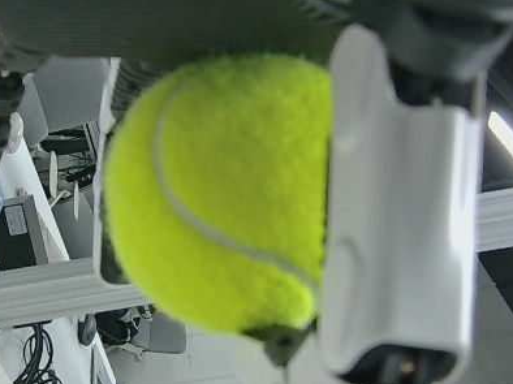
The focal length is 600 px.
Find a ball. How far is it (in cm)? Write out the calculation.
Pixel: (215, 163)
Endpoints: (207, 330), (220, 57)
Span in pixels = √((220 − 207)² + (330 − 57)²) = 273 px
True span ≈ 4.8 cm
Distance = focal length × true span / span in pixels = 600 × 4.8 / 273 = 10.5 cm
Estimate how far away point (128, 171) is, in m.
0.106
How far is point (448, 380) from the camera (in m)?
0.080
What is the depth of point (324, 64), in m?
0.103
